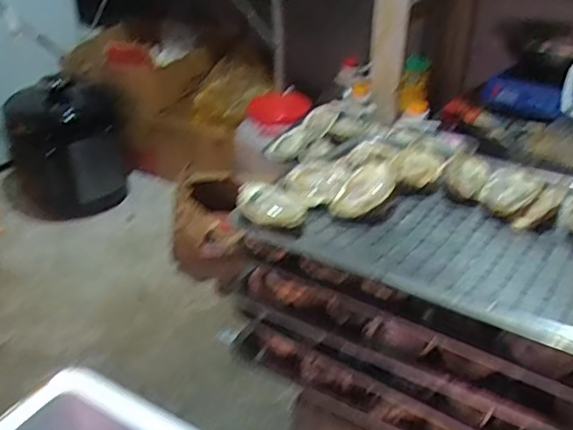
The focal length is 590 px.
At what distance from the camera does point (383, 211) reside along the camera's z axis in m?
0.634

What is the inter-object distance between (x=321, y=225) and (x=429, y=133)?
75.0 cm

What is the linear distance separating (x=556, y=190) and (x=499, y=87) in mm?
890

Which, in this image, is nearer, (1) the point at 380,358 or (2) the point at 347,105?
(1) the point at 380,358

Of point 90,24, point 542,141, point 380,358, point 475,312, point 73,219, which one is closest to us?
point 475,312

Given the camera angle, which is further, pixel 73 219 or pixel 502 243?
pixel 73 219

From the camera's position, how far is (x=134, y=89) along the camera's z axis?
1.534 m

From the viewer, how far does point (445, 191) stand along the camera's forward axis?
63.5cm

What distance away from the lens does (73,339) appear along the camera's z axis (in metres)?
1.274

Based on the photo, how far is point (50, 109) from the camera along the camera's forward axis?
56.62 inches

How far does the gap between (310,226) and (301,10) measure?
1229mm

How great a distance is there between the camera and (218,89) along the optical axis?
5.443ft

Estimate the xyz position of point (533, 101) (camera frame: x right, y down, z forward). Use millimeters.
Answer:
(559, -257, 1309)

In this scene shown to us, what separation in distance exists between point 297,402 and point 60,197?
3.639ft

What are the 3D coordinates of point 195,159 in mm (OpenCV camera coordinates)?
(-241, -148, 1554)

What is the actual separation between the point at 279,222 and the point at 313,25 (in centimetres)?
129.9

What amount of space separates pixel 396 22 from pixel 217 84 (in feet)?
1.864

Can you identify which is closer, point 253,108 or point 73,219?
point 253,108

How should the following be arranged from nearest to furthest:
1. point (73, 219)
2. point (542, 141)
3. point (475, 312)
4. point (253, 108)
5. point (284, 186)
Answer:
point (475, 312), point (284, 186), point (542, 141), point (253, 108), point (73, 219)

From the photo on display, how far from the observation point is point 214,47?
2112mm

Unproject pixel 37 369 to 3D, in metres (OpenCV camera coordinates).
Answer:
(-0.436, 0.269, 1.038)

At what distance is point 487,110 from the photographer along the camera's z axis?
142.0 centimetres

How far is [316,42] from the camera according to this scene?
1.810 m
